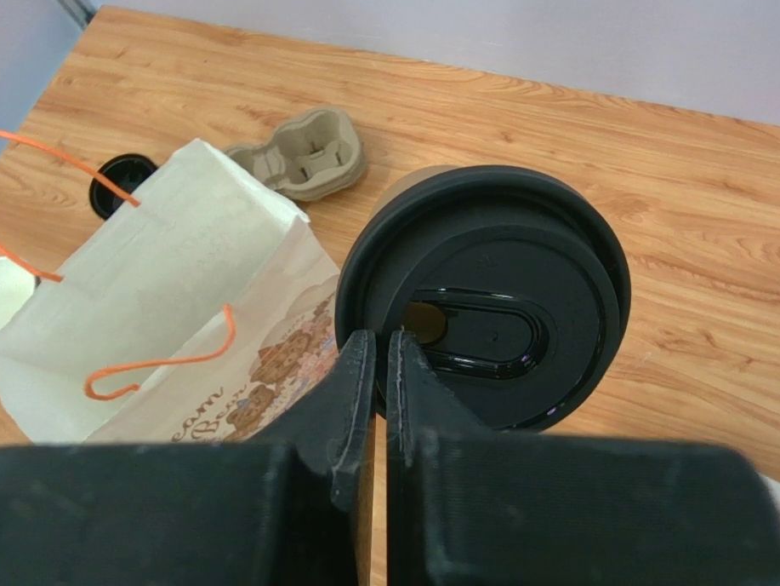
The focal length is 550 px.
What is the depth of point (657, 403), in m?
0.523
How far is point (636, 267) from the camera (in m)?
0.574
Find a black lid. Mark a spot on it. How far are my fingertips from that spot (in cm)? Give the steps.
Where the fingertips would meet: pixel (377, 340), depth ≈ 14.9 cm
Black lid: pixel (486, 265), depth ≈ 14.7 cm
Ahead = object depth − fingertip depth = 14.7 − 14.9 = -0.2 cm
Right of the fingertips ≈ 2.9 cm
Down from the fingertips ≈ -2.0 cm
Distance = √(ahead² + right² + down²) = √((-0.2)² + 2.9² + (-2.0)²) = 3.5 cm
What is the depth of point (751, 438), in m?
0.498
